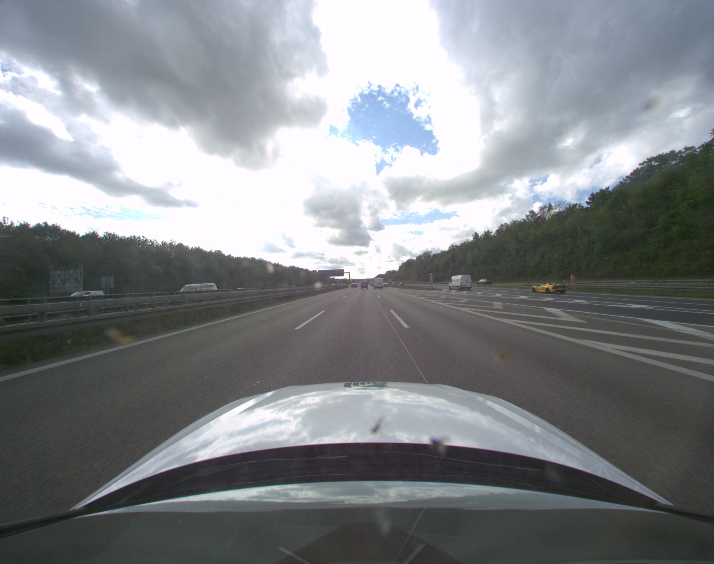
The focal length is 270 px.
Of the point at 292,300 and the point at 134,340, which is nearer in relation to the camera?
the point at 134,340

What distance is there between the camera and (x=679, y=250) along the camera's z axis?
34.7 meters

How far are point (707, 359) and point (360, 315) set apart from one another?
9971mm

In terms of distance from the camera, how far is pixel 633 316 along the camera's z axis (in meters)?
10.9

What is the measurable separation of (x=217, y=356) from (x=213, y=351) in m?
0.63

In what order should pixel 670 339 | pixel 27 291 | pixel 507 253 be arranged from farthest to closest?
pixel 507 253, pixel 27 291, pixel 670 339

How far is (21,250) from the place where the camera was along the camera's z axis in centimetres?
5182

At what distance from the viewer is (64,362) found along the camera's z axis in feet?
18.3

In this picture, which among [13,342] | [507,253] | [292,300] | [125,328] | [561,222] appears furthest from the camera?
[507,253]

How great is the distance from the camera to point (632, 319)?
1001 centimetres

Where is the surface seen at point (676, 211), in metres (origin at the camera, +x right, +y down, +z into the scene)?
(48.72, -10.48, 41.45)

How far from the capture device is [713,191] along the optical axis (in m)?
38.0

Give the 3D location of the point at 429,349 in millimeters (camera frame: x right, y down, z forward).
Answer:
(1506, 1523, 5937)

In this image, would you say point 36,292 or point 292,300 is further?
point 36,292

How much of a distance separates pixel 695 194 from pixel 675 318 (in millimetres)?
48535

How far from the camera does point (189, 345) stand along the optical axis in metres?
6.82

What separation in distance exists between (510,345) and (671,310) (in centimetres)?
1254

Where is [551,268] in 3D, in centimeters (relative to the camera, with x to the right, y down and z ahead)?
(3936, -240, 5550)

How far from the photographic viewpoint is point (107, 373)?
15.5 ft

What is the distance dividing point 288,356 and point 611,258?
187 ft

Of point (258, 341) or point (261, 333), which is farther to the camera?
point (261, 333)

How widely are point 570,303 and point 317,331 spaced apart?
16.6 metres

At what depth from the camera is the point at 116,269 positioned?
208 ft
